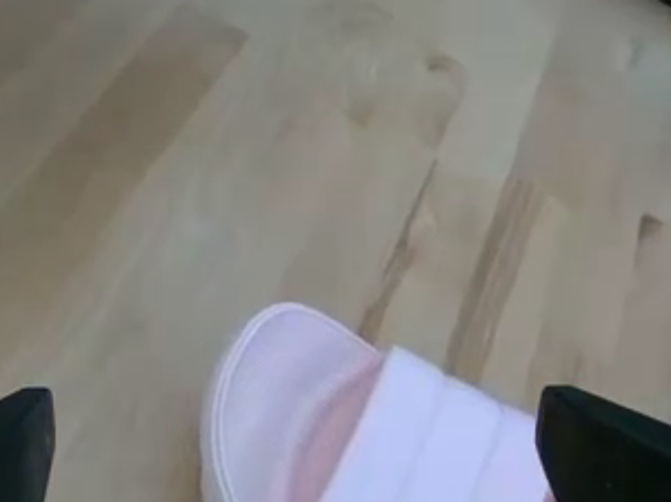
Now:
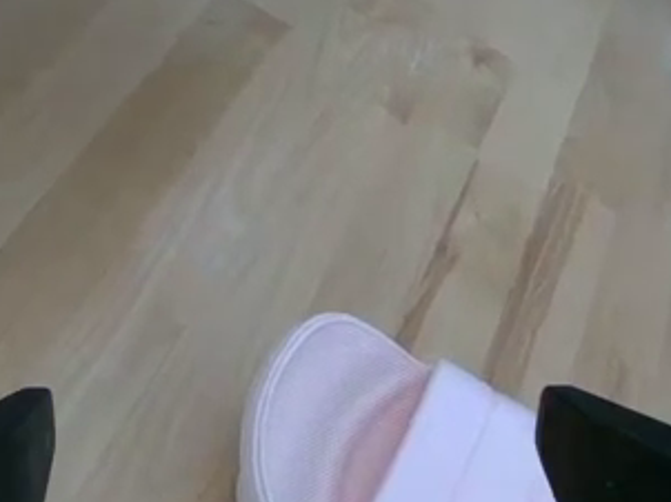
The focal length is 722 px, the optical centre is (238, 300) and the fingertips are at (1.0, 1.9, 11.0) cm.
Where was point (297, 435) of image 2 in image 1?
[255, 421]
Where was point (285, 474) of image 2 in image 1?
[244, 460]
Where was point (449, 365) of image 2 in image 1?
[402, 351]
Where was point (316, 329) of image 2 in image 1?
[270, 319]
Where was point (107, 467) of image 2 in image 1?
[75, 458]
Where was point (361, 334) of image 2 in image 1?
[314, 322]
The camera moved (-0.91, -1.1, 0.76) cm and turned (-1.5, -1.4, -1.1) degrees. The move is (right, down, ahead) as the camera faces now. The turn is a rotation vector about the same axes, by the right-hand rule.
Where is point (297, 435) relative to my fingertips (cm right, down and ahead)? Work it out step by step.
Same point in image 1: (255, 421)
Lens distortion: small
Corrected for the turn = (255, 421) rotated by (1.5, 1.4, 1.1) degrees = (270, 402)
Shift in y = 402 − 435 = -33 px
Pixels from centre = 402 − 300 = 102 px
Depth = (focal length × move down − pixels from centre × move ahead) / shift = (722 × (-1.1) − 102 × 0.76) / (-33) = (-794.2 − 77.52) / (-33) = -871.72 / (-33) = 26.4 cm
Right of the camera = (x − centre x) × depth / focal length = (297 − 238) × 26.4 / 722 = 2.2 cm
Down from the camera = (y − centre y) × depth / focal length = (435 − 300) × 26.4 / 722 = 4.9 cm
From the fingertips = (right, down, depth) − fingertips = (2.2, 4.9, 26.4) − (1.0, 1.9, 11.0) = (1.2, 3.0, 15.4) cm
Between the fingers? no
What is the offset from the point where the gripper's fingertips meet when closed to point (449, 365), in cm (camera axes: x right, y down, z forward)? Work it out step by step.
Same point in image 1: (402, 351)
Lens distortion: small
Corrected for the turn = (402, 351) rotated by (1.5, 1.4, 1.1) degrees = (420, 336)
Shift in x = 420 − 449 = -29 px
Pixels from centre = 420 − 238 = 182 px
Depth = (focal length × move right − pixels from centre × move ahead) / shift = (722 × (-0.91) − 182 × 0.76) / (-29) = (-657.02 − 138.32) / (-29) = -795.34 / (-29) = 27.4 cm
Right of the camera = (x − centre x) × depth / focal length = (449 − 238) × 27.4 / 722 = 8.0 cm
Down from the camera = (y − centre y) × depth / focal length = (365 − 300) × 27.4 / 722 = 2.5 cm
From the fingertips = (right, down, depth) − fingertips = (8.0, 2.5, 27.4) − (1.0, 1.9, 11.0) = (7.0, 0.6, 16.4) cm
Between the fingers? no
